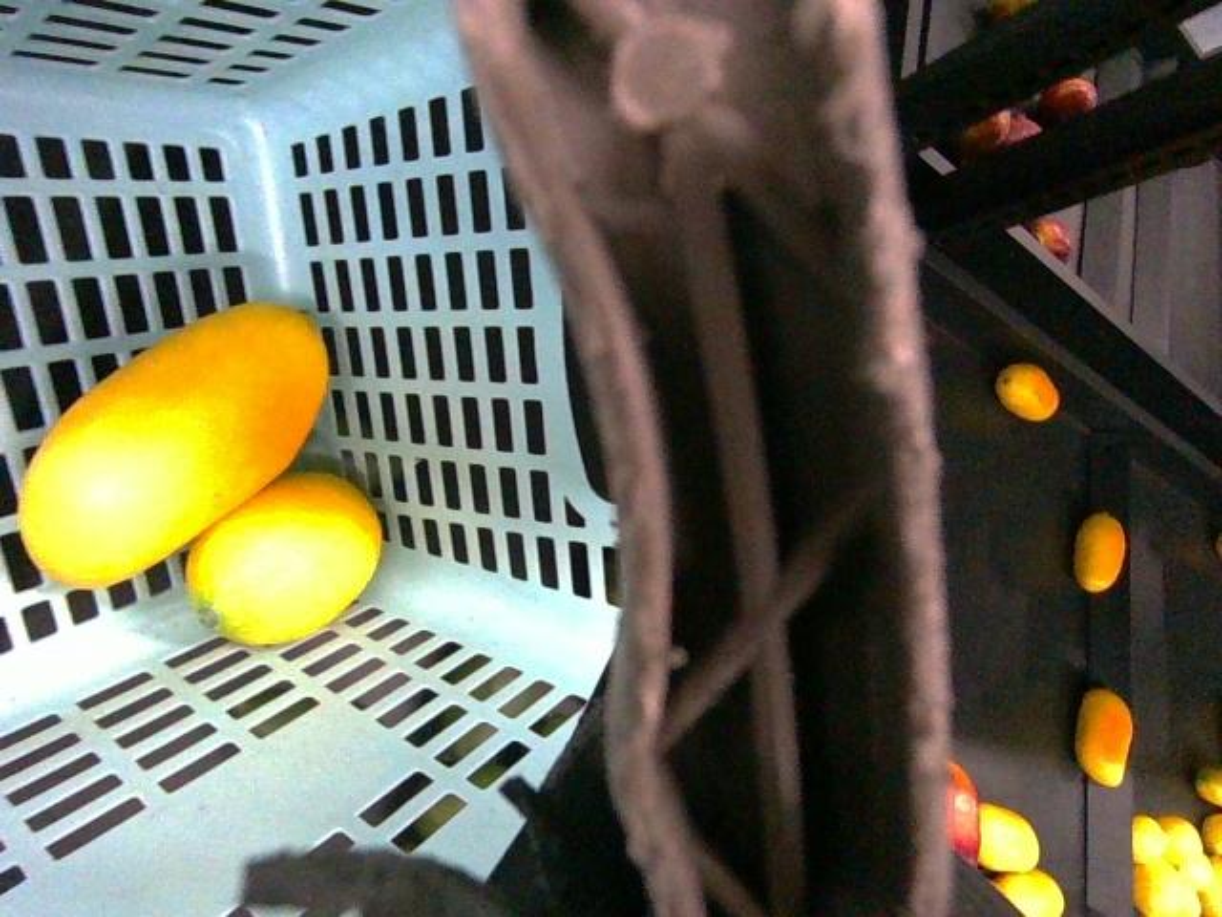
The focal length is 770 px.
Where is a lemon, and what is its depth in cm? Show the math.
Position in the image: (287, 556)
Opposite edges: (210, 619), (369, 503)
Span in pixels = sqrt((369 - 210)^2 + (619 - 503)^2) = 197 px
Real span: about 7.0 cm
Depth = focal length * real span / span in pixels = 770 * 7.0 / 197 = 27.4 cm
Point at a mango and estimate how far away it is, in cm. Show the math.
Position in the image: (172, 470)
Opposite edges: (122, 368), (226, 519)
Span in pixels = sqrt((226 - 122)^2 + (519 - 368)^2) = 183 px
Real span: about 5.8 cm
Depth = focal length * real span / span in pixels = 770 * 5.8 / 183 = 24.4 cm
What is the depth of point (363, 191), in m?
0.280
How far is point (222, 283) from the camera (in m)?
0.292
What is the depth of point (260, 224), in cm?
29.9
